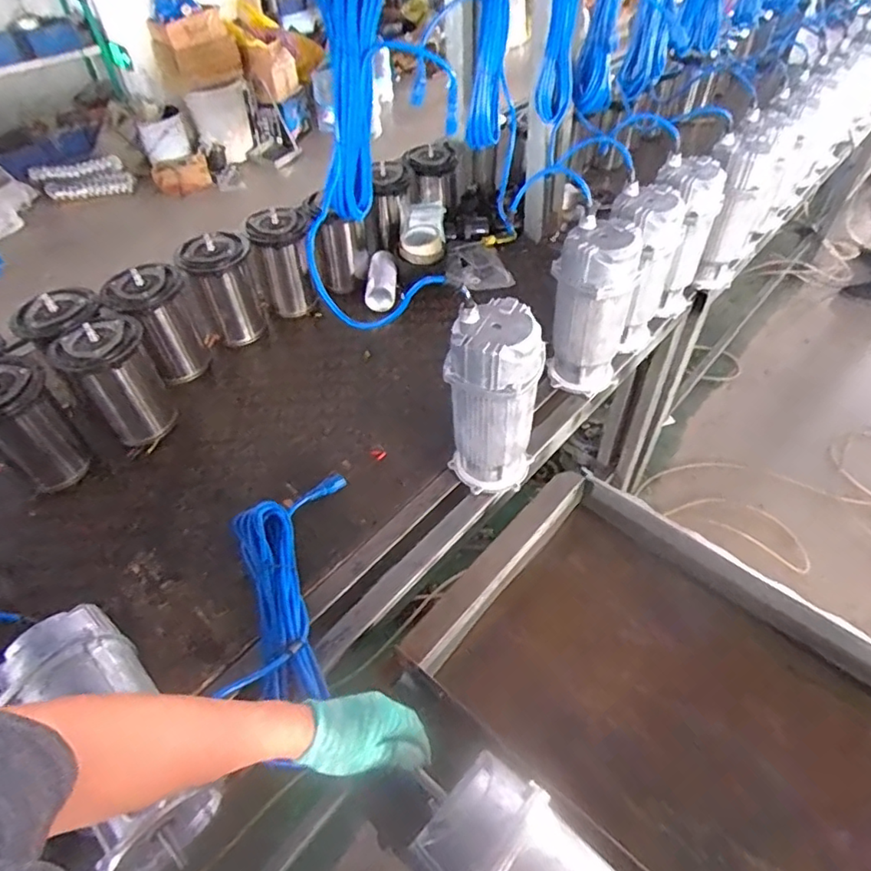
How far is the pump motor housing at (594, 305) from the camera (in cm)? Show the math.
Edge pixels: (612, 218), (568, 392)
Physical span: about 32.2 cm
Span in the image = sqrt((612 - 568)^2 + (392 - 218)^2) = 179 px
Focal length: about 560 px
Depth = focal length * physical span / span in the image = 560 * 32.2 / 179 = 100.7 cm
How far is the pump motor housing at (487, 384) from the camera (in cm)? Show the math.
Edge pixels: (507, 297), (473, 493)
Physical span: about 30.6 cm
Span in the image = sqrt((507 - 473)^2 + (493 - 297)^2) = 199 px
Depth = focal length * physical span / span in the image = 560 * 30.6 / 199 = 86.1 cm
